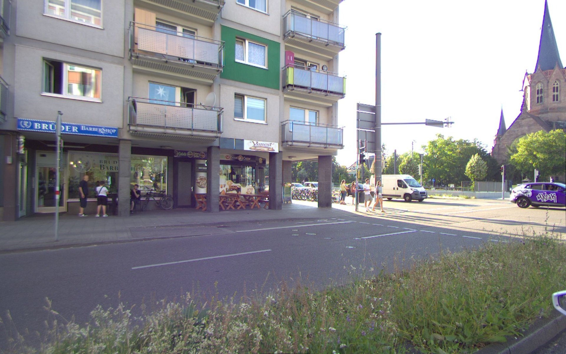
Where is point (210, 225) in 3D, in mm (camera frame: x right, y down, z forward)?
(-2756, 1632, 10677)

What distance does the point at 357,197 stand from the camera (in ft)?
53.7

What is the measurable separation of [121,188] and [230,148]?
5.73m

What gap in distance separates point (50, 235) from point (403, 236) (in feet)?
31.9

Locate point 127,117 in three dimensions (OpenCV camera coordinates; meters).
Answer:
(-6.49, -2.42, 11.95)

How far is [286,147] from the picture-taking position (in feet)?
52.6

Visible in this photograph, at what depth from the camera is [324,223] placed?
11.2m

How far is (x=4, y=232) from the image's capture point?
8.20 m

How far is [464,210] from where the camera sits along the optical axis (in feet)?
53.7

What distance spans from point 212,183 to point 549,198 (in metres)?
20.0

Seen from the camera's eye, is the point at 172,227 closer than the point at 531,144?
Yes

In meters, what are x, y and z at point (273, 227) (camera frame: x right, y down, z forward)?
(-0.41, 1.62, 10.10)

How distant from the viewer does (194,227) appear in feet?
33.1

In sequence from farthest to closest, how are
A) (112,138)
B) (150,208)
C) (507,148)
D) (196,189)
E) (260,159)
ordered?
(507,148) → (260,159) → (196,189) → (150,208) → (112,138)

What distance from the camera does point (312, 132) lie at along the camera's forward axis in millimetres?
15952

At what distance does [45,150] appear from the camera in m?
13.3

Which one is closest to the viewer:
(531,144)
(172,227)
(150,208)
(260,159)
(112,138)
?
(172,227)

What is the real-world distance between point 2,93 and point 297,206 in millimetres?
12932

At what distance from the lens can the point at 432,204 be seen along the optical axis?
20.1 m

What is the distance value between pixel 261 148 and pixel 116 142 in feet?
22.2

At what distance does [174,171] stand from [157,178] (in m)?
0.99

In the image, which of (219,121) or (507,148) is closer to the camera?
(219,121)

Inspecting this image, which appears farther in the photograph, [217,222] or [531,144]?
[531,144]
